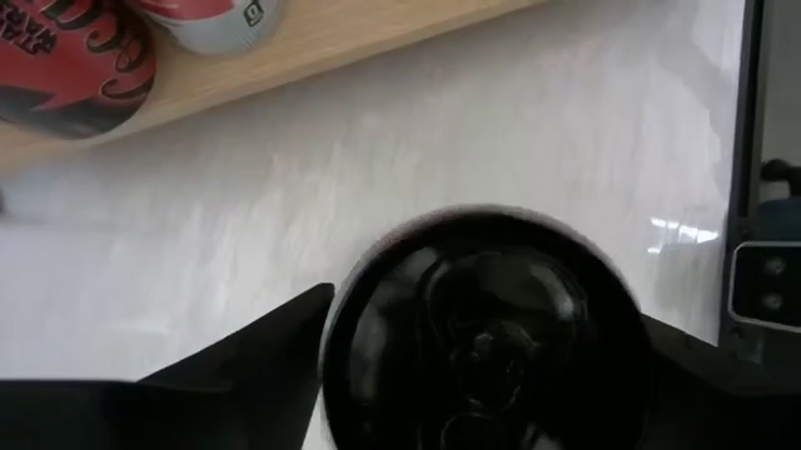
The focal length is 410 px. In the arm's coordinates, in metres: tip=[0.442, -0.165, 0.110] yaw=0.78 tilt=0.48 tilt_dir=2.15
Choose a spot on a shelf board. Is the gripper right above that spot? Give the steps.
Shelf board: at (332, 33)
Going straight down, the gripper lands at: (441, 299)
Gap right in the image ≈ -0.037 m
Gap up in the image ≈ 0.114 m
Image right, in the arm's axes = (cos(yaw), sin(yaw)) = (cos(0.78), sin(0.78)) = (0.711, 0.703)
Image up, in the arm's axes = (-sin(yaw), cos(yaw)) = (-0.703, 0.711)
Move = gap right × image right + gap up × image up = -0.037 × (0.711, 0.703) + 0.114 × (-0.703, 0.711) = (-0.106, 0.055) m
Target = tip + move = (0.442, -0.165) + (-0.106, 0.055) = (0.336, -0.110) m
Length of the move = √((-0.106)² + 0.055²) = 0.119 m
Lined up (within 0.02 m)? 0.119 ≥ 0.02, so no
